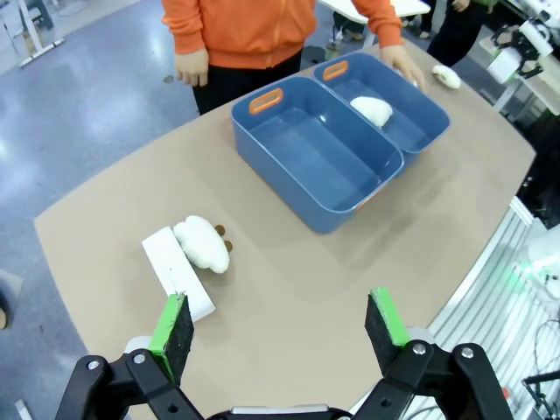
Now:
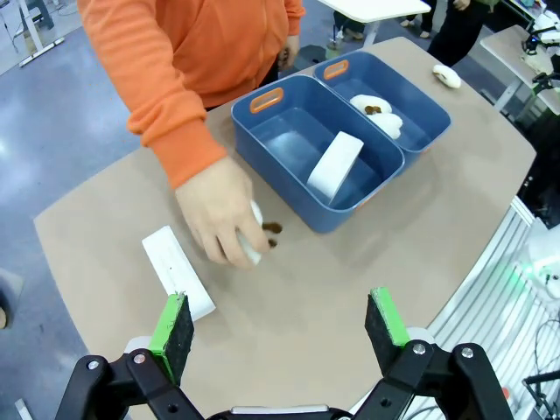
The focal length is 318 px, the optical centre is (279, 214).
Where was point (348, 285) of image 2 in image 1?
[348, 286]
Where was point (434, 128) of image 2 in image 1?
[433, 128]
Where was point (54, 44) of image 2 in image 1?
[54, 44]
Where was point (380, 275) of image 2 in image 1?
[379, 275]
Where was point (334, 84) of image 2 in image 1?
[333, 85]
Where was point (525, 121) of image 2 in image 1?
[524, 121]
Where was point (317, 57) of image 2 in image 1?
[316, 58]
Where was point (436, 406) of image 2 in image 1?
[436, 406]
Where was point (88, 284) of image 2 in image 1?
[88, 285]
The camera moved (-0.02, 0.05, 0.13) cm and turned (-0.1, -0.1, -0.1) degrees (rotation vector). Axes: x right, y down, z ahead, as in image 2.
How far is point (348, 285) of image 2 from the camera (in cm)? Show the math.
In image 1: (348, 286)
Lens distortion: small
Without the rotation = (348, 286) rotated by (0.1, 0.1, 0.1) degrees = (348, 286)
Parallax in y = 286 - 285 = 1 px, too small to triangulate
Depth by eye ≈ 49.9 cm
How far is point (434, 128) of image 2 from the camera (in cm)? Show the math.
In image 1: (433, 128)
Lens distortion: too large to triangulate
Depth by eye ≈ 64.8 cm
